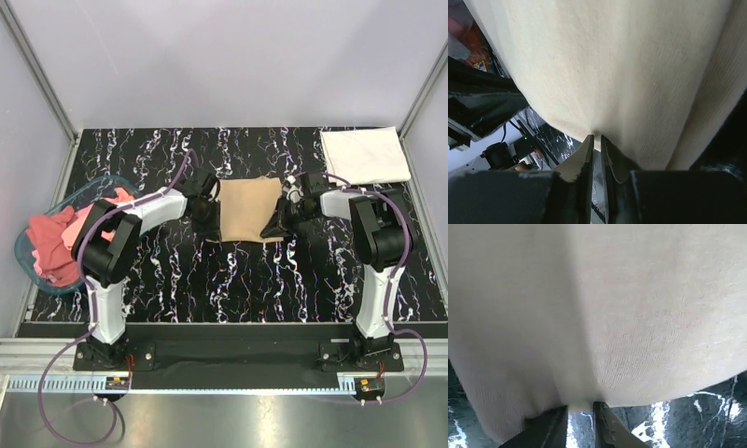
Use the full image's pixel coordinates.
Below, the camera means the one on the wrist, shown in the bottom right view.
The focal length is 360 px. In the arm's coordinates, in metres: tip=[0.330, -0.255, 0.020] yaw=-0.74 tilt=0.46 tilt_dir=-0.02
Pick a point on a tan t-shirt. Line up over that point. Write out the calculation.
Tan t-shirt: pixel (634, 270)
Spot straight below the gripper: (570, 398)
Offset right in the image ≈ 0.024 m
Offset up in the image ≈ 0.056 m
Image right, in the arm's axes = (cos(yaw), sin(yaw)) = (cos(-0.74), sin(-0.74)) = (0.738, -0.674)
Image up, in the arm's axes = (-sin(yaw), cos(yaw)) = (0.674, 0.738)
Move = offset right * image right + offset up * image up = 0.024 * (0.738, -0.674) + 0.056 * (0.674, 0.738) = (0.055, 0.025) m
Goal = tip + move = (0.330, -0.255) + (0.055, 0.025) = (0.385, -0.230) m
Length of the move = sqrt(0.055^2 + 0.025^2) = 0.060 m
Lined up before moving (within 0.02 m)? 0.060 >= 0.02, so no
